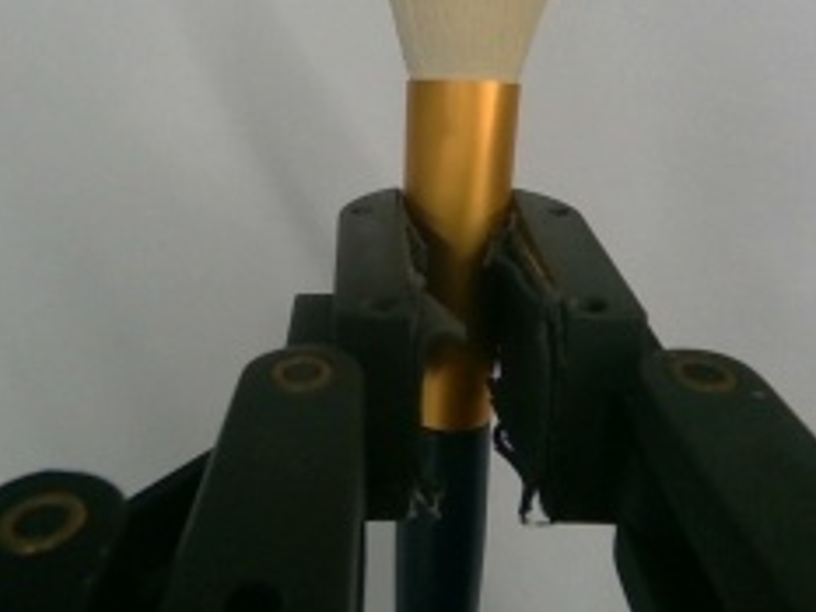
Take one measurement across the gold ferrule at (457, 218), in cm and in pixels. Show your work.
Physical span ≈ 4.0 cm
Edges: (449, 429), (463, 83)
Span in pixels = sqrt((463 - 449)^2 + (429 - 83)^2) = 346 px
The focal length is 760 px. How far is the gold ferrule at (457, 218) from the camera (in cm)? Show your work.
Depth = focal length * physical span / span in pixels = 760 * 4.0 / 346 = 8.8 cm
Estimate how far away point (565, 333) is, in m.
0.07
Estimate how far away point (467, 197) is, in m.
0.09
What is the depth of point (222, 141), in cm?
20.2
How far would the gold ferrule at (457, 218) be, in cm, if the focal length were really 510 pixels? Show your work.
Depth = focal length * physical span / span in pixels = 510 * 4.0 / 346 = 5.9 cm
